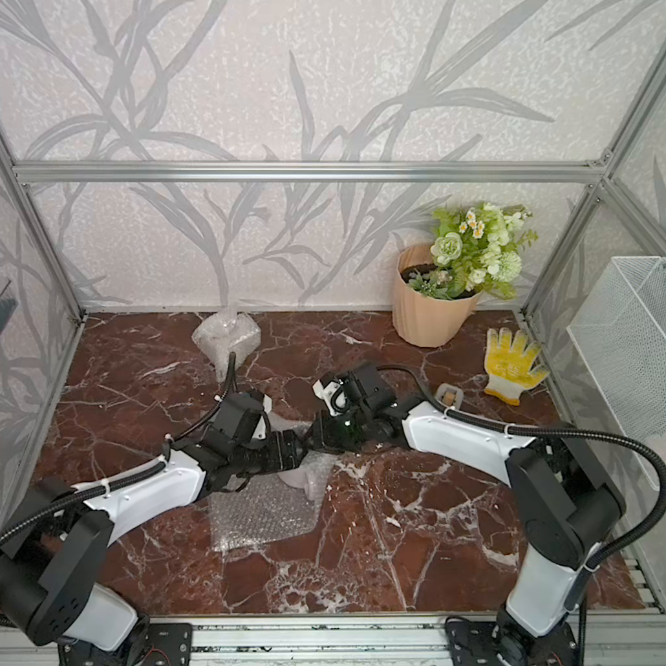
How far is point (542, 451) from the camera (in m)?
0.534
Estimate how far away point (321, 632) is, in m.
0.783
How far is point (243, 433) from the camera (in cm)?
71.3
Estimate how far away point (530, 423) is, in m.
1.021
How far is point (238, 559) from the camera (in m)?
0.843
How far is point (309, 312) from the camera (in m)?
1.235
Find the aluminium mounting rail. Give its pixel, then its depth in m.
(383, 650), 0.765 m
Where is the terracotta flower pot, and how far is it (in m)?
(413, 310), 1.051 m
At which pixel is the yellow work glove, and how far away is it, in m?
(508, 365), 1.114 m
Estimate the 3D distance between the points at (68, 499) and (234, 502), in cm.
47.9
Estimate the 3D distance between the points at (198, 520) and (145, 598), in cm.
15.0
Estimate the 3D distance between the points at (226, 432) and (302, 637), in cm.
37.0
